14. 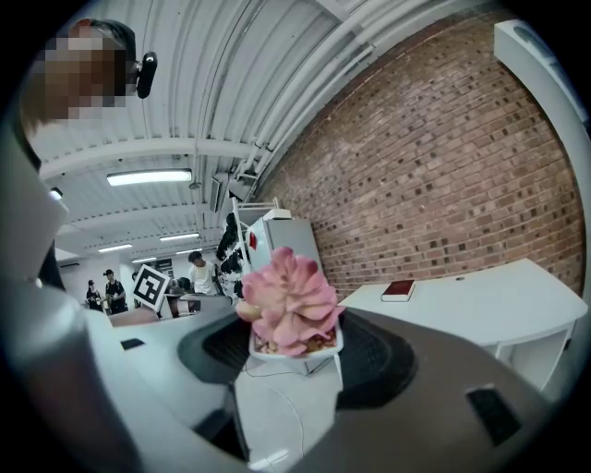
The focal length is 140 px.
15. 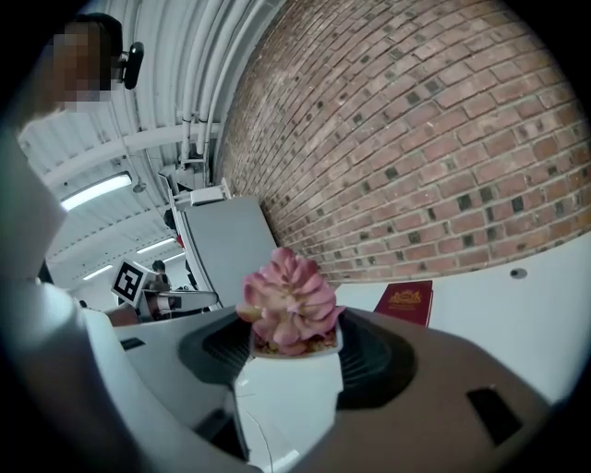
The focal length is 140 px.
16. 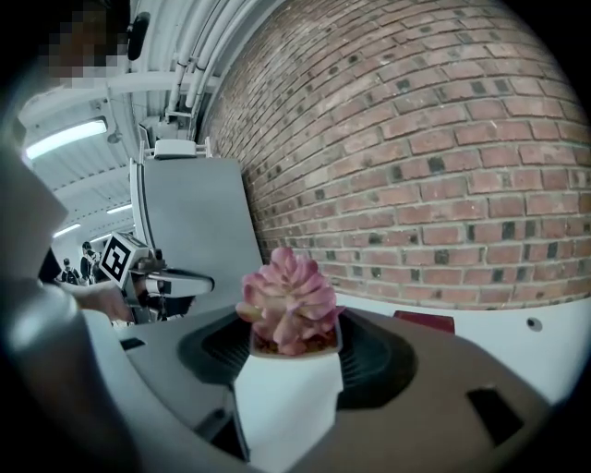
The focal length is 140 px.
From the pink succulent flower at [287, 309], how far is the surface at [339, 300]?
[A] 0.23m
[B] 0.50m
B
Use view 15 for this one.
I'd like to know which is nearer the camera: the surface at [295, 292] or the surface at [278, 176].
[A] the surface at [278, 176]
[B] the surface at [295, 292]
B
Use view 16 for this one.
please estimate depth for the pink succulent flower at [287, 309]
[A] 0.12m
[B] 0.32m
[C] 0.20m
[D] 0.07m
D
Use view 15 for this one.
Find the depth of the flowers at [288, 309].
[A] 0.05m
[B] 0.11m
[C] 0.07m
C
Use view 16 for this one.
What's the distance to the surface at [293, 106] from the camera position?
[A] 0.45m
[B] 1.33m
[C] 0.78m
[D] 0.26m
A
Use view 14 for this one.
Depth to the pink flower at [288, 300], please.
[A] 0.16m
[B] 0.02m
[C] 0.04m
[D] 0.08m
D
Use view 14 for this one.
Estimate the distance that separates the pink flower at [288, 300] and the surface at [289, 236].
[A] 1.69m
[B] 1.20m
B
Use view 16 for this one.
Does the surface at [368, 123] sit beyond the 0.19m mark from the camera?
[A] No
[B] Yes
B
